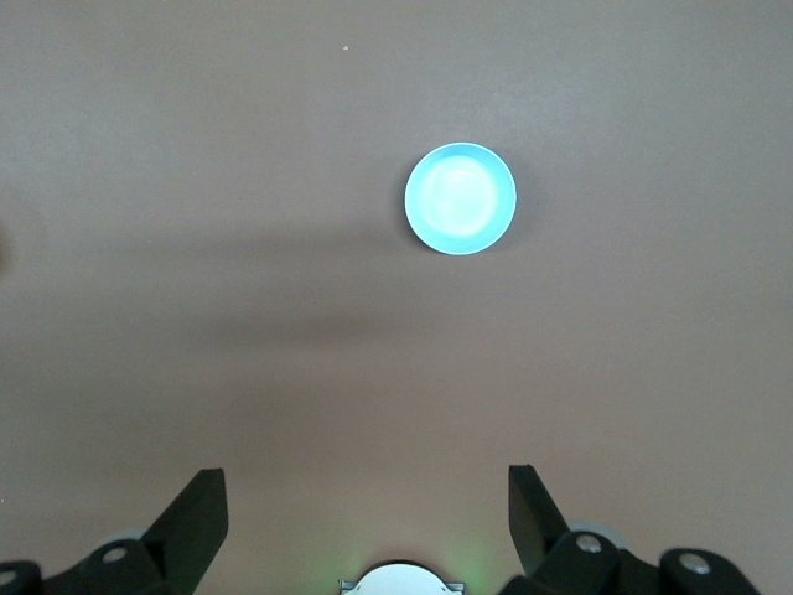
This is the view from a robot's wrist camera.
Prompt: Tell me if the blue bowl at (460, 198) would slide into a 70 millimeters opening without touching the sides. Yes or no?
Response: no

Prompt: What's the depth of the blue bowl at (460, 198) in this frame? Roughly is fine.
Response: about 0.55 meters

